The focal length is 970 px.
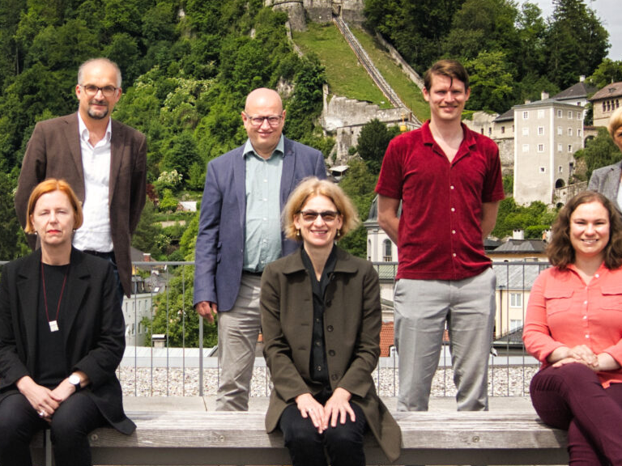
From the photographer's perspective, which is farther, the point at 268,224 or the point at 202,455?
the point at 268,224

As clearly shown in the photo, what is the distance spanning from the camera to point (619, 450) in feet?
11.3

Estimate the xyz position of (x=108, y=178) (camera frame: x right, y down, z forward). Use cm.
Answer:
(-94, -25, 445)

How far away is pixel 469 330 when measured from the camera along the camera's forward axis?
446cm

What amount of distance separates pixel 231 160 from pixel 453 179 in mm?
1024

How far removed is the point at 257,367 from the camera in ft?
36.6

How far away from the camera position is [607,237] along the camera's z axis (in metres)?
3.91

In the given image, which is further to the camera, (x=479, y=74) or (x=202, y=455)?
(x=479, y=74)

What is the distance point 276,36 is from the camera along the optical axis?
7856 cm

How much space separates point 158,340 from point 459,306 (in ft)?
29.5

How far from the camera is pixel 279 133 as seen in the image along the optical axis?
462cm

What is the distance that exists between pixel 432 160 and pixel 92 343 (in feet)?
5.80

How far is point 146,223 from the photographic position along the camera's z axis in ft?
216

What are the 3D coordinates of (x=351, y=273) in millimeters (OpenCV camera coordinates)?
(150, 157, 3812)

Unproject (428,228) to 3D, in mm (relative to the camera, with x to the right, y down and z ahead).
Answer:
(520, -22, 4446)

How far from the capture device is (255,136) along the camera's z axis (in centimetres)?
454

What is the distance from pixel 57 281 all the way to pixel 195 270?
104 centimetres

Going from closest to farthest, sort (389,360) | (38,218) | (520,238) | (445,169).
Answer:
(38,218) < (445,169) < (389,360) < (520,238)

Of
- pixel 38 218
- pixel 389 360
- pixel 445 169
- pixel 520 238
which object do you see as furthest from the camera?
pixel 520 238

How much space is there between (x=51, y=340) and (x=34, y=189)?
0.60m

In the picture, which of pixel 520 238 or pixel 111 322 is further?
pixel 520 238

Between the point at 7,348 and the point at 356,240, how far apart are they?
1881 inches

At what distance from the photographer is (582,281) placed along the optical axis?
396 centimetres
